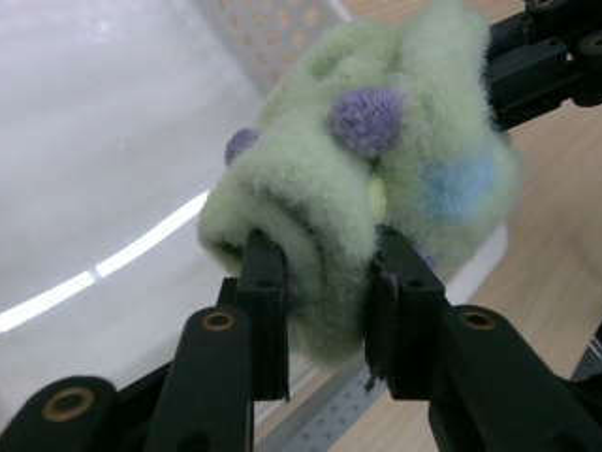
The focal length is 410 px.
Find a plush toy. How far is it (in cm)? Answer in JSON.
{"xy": [362, 179], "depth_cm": 9.3}
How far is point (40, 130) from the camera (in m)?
0.203
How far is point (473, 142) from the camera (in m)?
0.090
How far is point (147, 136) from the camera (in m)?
0.225
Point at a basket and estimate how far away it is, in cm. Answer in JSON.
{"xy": [6, 142], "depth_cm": 19.4}
